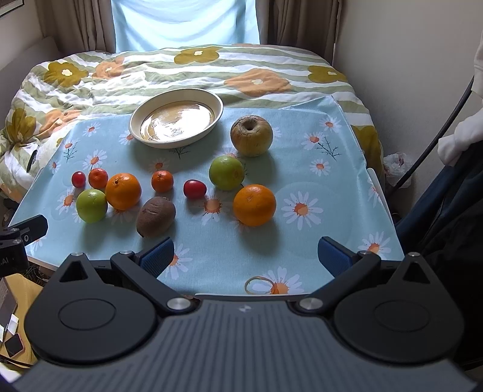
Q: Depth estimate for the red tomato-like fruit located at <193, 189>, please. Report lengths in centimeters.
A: Approximately 32 centimetres.
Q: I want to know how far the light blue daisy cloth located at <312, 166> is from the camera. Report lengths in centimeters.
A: Looks like 38 centimetres.
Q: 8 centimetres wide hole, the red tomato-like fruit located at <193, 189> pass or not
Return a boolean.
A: true
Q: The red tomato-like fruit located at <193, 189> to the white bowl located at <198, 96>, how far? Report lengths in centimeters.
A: 26 centimetres
